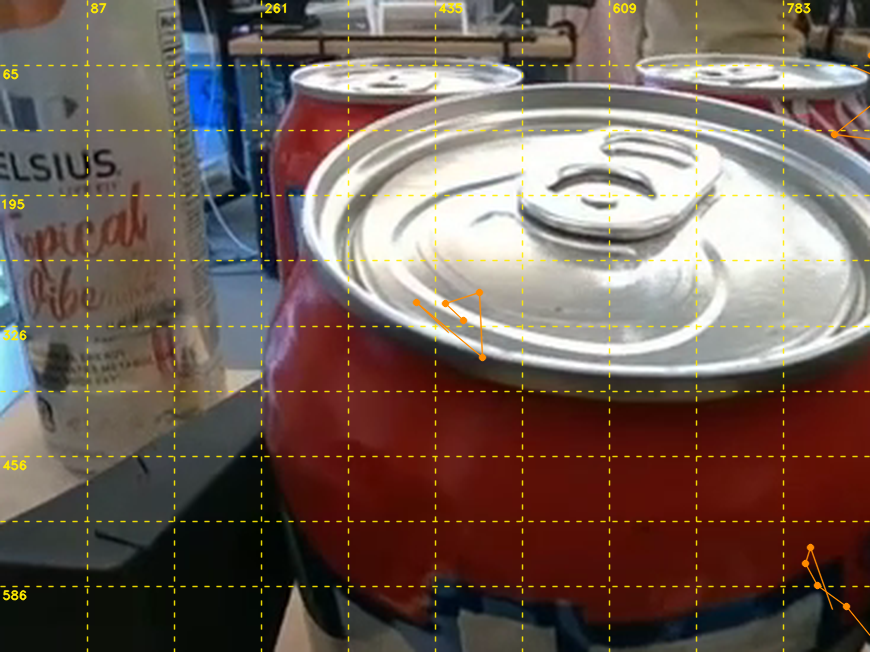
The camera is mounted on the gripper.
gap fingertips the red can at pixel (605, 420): 52 millimeters.
